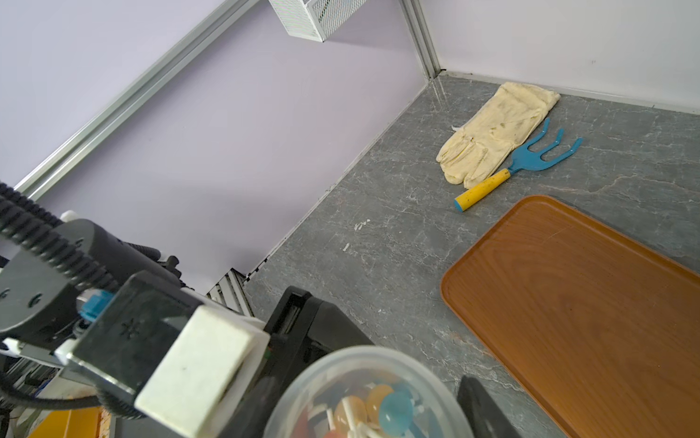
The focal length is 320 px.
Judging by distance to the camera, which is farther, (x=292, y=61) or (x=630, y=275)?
(x=292, y=61)

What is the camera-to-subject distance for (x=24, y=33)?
1.572ft

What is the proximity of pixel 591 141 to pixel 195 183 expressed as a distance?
2.392 ft

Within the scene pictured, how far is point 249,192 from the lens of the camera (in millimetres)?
727

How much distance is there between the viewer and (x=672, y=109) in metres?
0.455

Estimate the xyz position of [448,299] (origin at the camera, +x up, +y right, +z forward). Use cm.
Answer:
(-11.4, 15.0, 46.9)

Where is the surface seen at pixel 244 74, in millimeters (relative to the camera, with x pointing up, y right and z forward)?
(266, -207, 634)

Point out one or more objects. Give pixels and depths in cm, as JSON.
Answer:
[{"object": "grey worktop", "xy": [642, 166], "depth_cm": 43.2}]

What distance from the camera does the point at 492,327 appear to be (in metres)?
0.417

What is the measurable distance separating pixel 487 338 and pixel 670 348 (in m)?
0.182

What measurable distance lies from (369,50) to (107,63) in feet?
1.670

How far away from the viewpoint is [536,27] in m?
0.556

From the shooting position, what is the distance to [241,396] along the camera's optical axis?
0.105 meters

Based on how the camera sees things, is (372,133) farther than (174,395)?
Yes

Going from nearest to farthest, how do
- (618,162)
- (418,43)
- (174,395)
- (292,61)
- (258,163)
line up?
1. (174,395)
2. (618,162)
3. (292,61)
4. (258,163)
5. (418,43)

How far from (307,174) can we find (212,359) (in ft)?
2.294

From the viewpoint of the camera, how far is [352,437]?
0.269 ft

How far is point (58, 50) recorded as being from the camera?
502 mm
